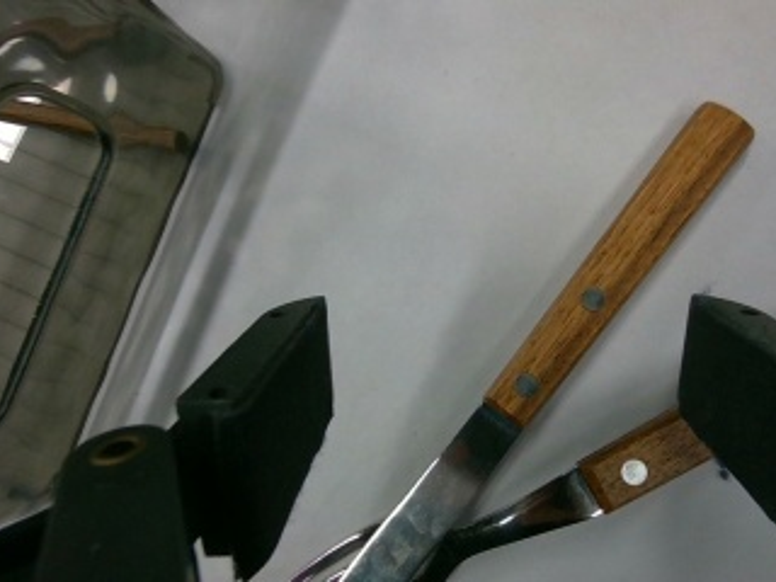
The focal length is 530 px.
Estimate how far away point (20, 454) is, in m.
0.141
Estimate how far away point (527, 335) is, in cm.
14.7
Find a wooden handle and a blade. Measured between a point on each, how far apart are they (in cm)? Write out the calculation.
Wooden handle: at (716, 134), depth ≈ 13.3 cm
Blade: at (435, 503), depth ≈ 13.5 cm
Gap in the image plane ≈ 11.8 cm
Depth gap = 13.5 - 13.3 = 0.2 cm
Distance = √(gap in the image plane² + depth gap²) = √(11.8² + 0.2²) = 11.8 cm
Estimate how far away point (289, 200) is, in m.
0.158
